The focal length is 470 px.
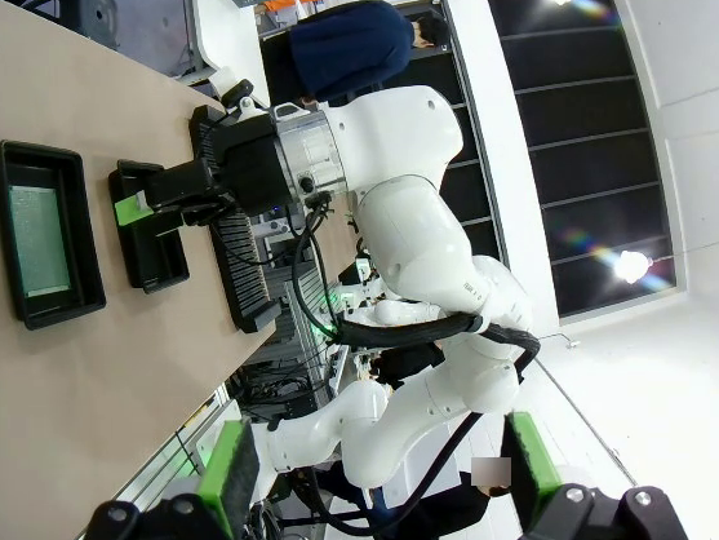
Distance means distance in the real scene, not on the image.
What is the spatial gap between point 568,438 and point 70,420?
4.20m

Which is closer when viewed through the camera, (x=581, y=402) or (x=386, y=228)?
(x=386, y=228)

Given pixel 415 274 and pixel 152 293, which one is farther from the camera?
pixel 152 293

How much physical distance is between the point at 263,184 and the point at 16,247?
0.875 feet

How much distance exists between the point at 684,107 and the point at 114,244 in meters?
6.11

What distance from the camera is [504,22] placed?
5.27m

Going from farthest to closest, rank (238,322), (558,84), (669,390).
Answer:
1. (558,84)
2. (669,390)
3. (238,322)

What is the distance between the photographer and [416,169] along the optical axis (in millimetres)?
441

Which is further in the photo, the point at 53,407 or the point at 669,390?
the point at 669,390

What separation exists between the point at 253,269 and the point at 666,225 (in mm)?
6308

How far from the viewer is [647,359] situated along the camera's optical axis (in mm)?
4352

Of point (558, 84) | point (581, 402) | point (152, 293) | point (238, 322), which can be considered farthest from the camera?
point (558, 84)

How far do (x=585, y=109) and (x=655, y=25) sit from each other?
154.4 centimetres

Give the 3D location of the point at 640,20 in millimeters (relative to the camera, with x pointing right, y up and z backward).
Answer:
(3646, 3319, -4701)

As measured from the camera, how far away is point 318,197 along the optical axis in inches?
17.34

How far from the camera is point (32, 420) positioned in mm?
363

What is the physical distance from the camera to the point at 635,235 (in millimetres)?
5541

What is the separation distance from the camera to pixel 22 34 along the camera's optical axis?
40.5 centimetres

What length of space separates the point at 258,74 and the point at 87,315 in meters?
1.28

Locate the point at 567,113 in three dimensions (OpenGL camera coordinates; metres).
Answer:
(2.667, 2.046, -5.391)

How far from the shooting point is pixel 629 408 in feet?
12.29

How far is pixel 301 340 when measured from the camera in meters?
1.91

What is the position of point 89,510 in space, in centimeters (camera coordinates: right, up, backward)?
(-29.6, -25.7, -39.8)
